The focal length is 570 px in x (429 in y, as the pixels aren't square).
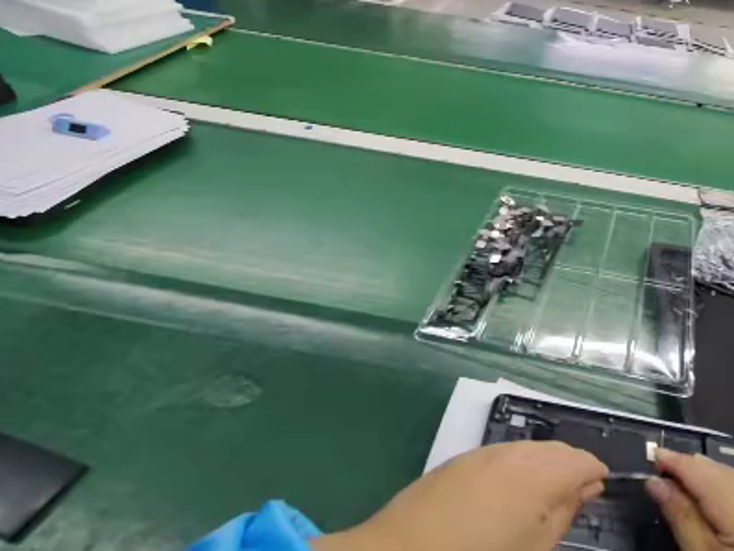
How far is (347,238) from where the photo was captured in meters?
0.616

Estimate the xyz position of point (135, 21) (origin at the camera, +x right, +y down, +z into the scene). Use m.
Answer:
(-0.350, -0.502, 0.875)

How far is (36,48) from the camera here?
2.937 feet

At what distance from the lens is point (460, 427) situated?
15.63 inches

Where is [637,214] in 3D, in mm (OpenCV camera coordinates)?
(296, -80, 596)

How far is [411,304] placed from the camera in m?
0.539

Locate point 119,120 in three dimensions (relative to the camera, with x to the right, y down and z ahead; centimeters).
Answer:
(-28.3, -24.2, 71.9)

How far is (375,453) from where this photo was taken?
0.459 metres

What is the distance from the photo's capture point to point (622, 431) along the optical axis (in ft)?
1.254

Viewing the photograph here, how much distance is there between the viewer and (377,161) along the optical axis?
71.3cm

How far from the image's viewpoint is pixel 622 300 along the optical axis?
0.515m

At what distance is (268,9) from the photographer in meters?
1.303
